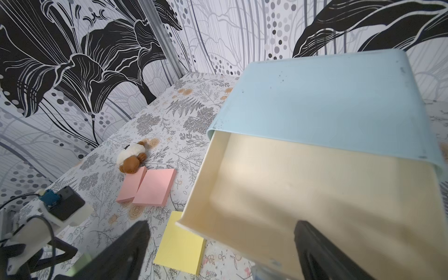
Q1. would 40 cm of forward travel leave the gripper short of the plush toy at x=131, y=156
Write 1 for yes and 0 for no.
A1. 0

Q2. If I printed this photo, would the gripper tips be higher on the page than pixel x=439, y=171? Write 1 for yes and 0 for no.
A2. 0

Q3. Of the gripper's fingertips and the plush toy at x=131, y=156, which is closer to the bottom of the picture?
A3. the gripper's fingertips

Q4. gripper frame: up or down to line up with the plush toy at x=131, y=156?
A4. down

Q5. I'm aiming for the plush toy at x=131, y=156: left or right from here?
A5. left

